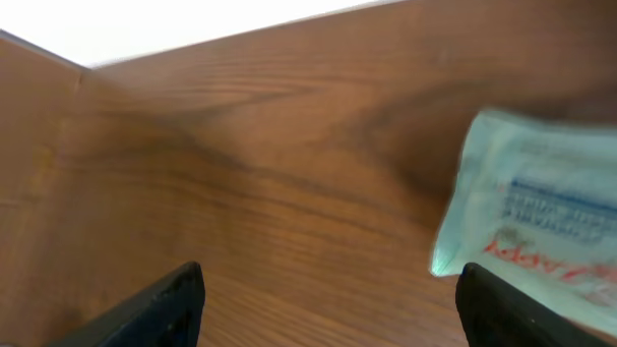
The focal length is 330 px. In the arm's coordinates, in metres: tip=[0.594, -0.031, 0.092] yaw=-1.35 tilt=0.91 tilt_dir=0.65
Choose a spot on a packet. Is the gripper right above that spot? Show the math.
Packet: at (547, 220)
Going straight down, the gripper lands at: (409, 282)
Gap right in the picture ≈ 0.065 m
Gap up in the picture ≈ 0.026 m
Picture right, in the arm's axes = (cos(yaw), sin(yaw)) = (cos(-1.35), sin(-1.35)) = (0.219, -0.976)
Picture up, in the arm's axes = (-sin(yaw), cos(yaw)) = (0.976, 0.219)
Move = gap right × picture right + gap up × picture up = 0.065 × (0.219, -0.976) + 0.026 × (0.976, 0.219) = (0.040, -0.058) m
New position = tip + move = (0.594, -0.031) + (0.040, -0.058) = (0.634, -0.089) m
Distance to move = √(0.040² + (-0.058)²) = 0.070 m
Lined up (within 0.02 m)? 0.070 ≥ 0.02, so no
